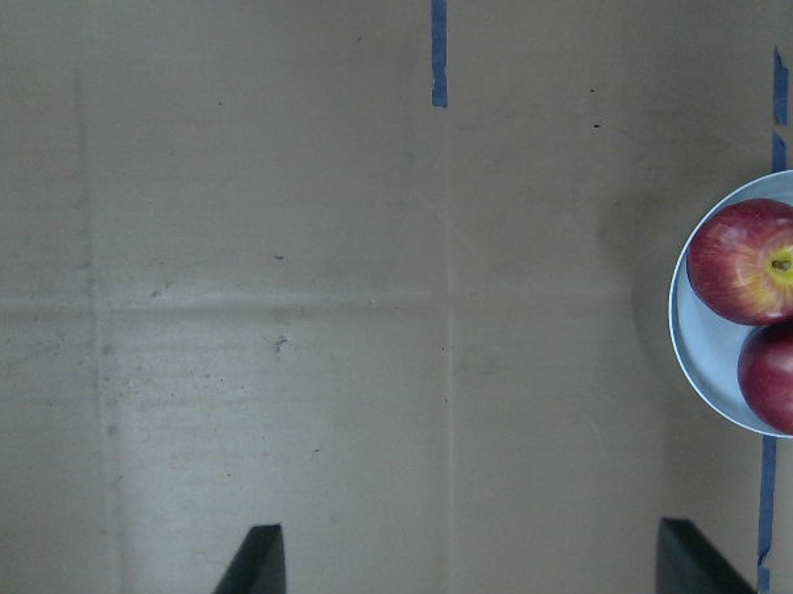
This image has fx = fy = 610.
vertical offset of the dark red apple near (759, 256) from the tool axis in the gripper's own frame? Up 7.3 cm
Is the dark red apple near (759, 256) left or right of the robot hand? right
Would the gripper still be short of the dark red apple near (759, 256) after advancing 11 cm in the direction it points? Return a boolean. True
